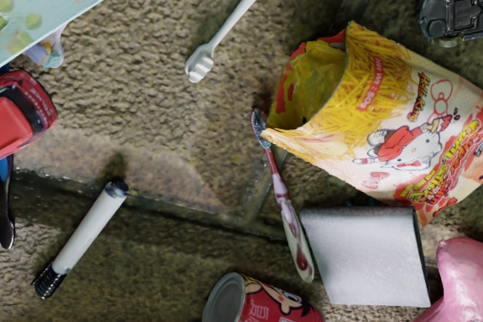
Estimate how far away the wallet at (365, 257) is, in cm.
66.6
